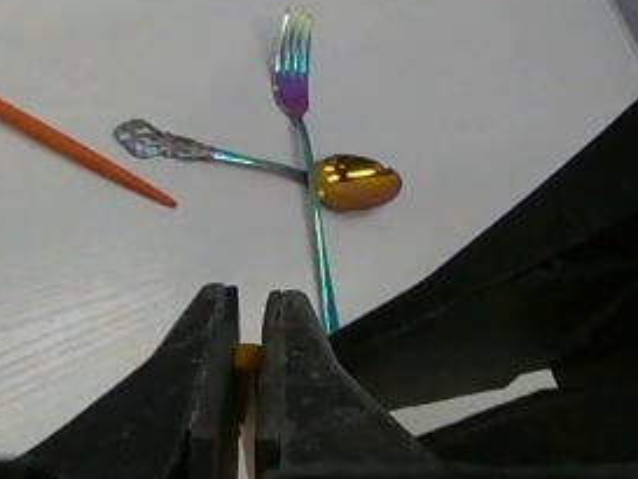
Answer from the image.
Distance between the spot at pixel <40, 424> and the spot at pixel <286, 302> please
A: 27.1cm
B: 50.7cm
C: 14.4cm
A: 27.1cm

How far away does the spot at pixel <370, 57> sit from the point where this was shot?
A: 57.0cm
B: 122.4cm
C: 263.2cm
A: 57.0cm

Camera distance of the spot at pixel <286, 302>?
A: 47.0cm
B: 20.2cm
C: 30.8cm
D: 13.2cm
D: 13.2cm

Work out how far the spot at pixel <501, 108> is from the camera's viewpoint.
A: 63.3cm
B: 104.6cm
A: 63.3cm

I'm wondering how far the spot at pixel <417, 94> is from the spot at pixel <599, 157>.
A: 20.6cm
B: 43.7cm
B: 43.7cm

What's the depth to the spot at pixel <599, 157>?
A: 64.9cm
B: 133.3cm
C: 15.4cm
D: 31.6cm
C: 15.4cm

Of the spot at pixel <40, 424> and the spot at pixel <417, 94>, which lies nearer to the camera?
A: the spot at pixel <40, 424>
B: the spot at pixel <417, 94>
A: the spot at pixel <40, 424>

